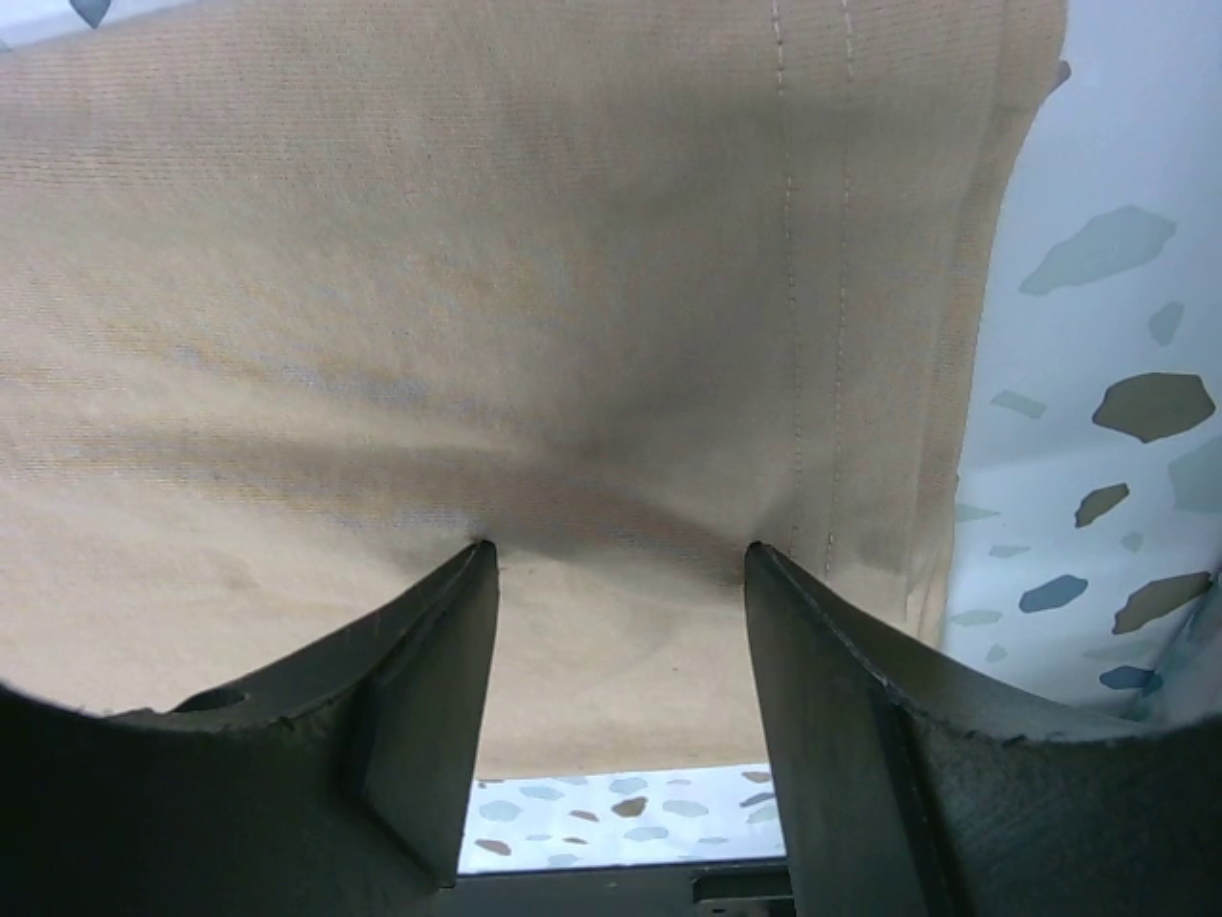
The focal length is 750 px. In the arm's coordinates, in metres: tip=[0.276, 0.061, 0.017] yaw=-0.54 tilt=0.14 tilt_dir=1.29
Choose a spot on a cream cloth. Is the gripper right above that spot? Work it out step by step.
Cream cloth: at (596, 285)
Going straight down, the gripper lands at: (620, 544)
Error right in the picture ≈ -0.003 m
Error up in the picture ≈ 0.059 m
Picture right, in the arm's axes = (cos(yaw), sin(yaw)) = (cos(-0.54), sin(-0.54)) = (0.858, -0.514)
Picture up, in the arm's axes = (-sin(yaw), cos(yaw)) = (0.514, 0.858)
Move = error right × picture right + error up × picture up = -0.003 × (0.858, -0.514) + 0.059 × (0.514, 0.858) = (0.028, 0.052) m
Target = tip + move = (0.276, 0.061) + (0.028, 0.052) = (0.304, 0.113) m
Distance to move = √(0.028² + 0.052²) = 0.059 m
Lined up (within 0.02 m)? 0.059 ≥ 0.02, so no
